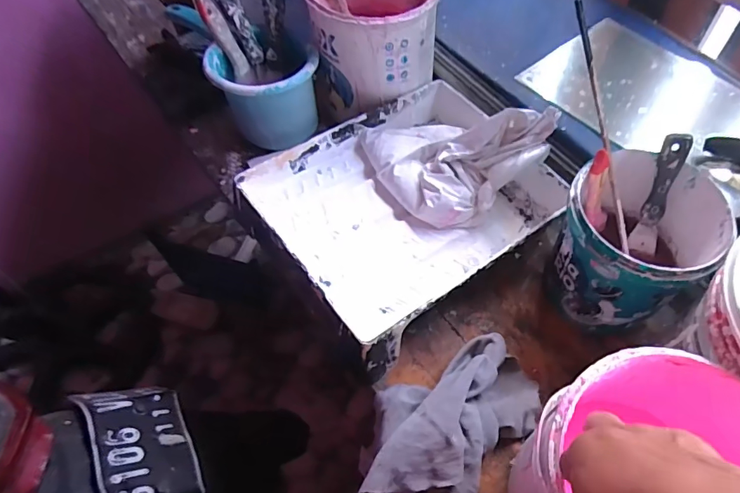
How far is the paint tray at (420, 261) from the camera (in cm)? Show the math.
Endpoints: (299, 287), (488, 116)
True span ≈ 33.9 cm
Apparent span = √((488 − 299)² + (287 − 116)²) = 255 px
Focal length ≈ 470 px
Distance from the camera = focal length × true span ÷ apparent span = 470 × 33.9 ÷ 255 = 62.5 cm
